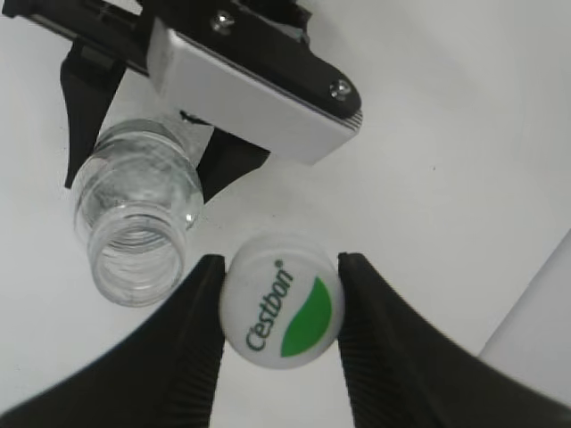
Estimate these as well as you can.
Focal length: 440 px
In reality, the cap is 28 millimeters wide.
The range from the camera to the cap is 99 millimeters.
